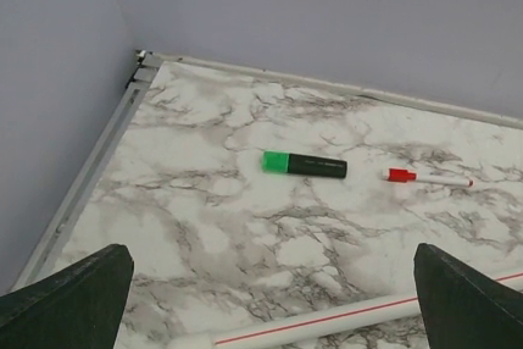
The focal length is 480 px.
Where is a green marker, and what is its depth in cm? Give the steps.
Pixel: (291, 164)
Edges: (262, 160), (346, 169)
Apparent size = sqrt((346 - 262)^2 + (169 - 160)^2) = 84 px
True size ≈ 10.4 cm
Distance = focal length * true size / apparent size = 480 * 10.4 / 84 = 59.4 cm
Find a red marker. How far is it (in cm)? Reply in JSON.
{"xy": [400, 176], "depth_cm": 58.9}
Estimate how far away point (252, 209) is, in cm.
56.9
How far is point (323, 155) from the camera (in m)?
0.612
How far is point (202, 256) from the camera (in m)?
0.535
